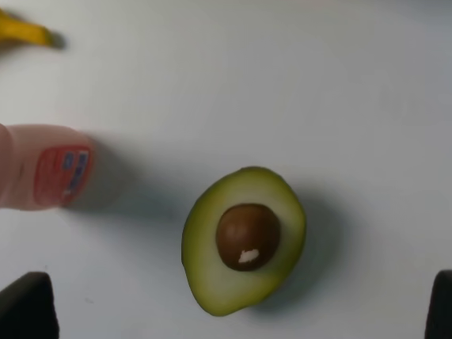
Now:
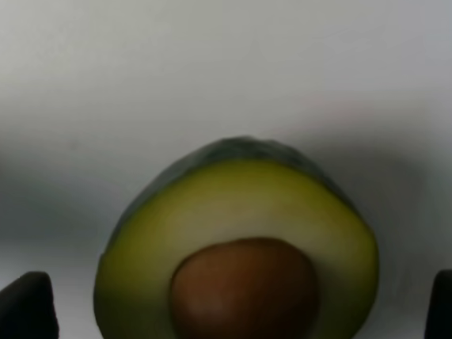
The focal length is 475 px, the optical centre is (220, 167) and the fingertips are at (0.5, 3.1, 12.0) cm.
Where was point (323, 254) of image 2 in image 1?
[283, 218]
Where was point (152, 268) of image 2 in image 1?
[212, 216]
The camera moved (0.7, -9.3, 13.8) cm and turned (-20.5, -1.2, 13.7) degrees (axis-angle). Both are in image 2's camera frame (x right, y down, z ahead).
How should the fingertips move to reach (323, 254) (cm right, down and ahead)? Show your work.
In image 1: (283, 218)
Lens distortion: small
With the camera's turn undone = (283, 218) rotated by (20.5, 1.2, -13.7) degrees = (285, 28)
Disparity in y = 28 - 254 = -226 px
Pixels from centre = 28 - 167 = -139 px
Depth = (focal length * move down - pixels from centre * move ahead) / disparity = (475 * (-9.3) - (-139) * 13.8) / (-226) = (-4417.5 - (-1918.2)) / (-226) = -2499.3 / (-226) = 11.1 cm
Right of the camera = (x - centre x) * depth / focal length = (323 - 220) * 11.1 / 475 = 2.4 cm
Down from the camera = (y - centre y) * depth / focal length = (254 - 167) * 11.1 / 475 = 2.0 cm
From the fingertips = (right, down, depth) - fingertips = (2.4, 2.0, 11.1) - (0.5, 3.1, 12.0) = (1.9, -1.1, -0.9) cm
Would closing now pinch that exact spot? maybe
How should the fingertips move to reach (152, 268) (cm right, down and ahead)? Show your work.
In image 1: (212, 216)
Lens distortion: small
With the camera's turn undone = (212, 216) rotated by (20.5, 1.2, -13.7) degrees = (213, 44)
Disparity in y = 44 - 268 = -224 px
Pixels from centre = 44 - 167 = -123 px
Depth = (focal length * move down - pixels from centre * move ahead) / disparity = (475 * (-9.3) - (-123) * 13.8) / (-224) = (-4417.5 - (-1697.4)) / (-224) = -2720.1 / (-224) = 12.1 cm
Right of the camera = (x - centre x) * depth / focal length = (152 - 220) * 12.1 / 475 = -1.7 cm
Down from the camera = (y - centre y) * depth / focal length = (268 - 167) * 12.1 / 475 = 2.6 cm
From the fingertips = (right, down, depth) - fingertips = (-1.7, 2.6, 12.1) - (0.5, 3.1, 12.0) = (-2.2, -0.5, 0.1) cm
Would closing now pinch that exact spot? maybe
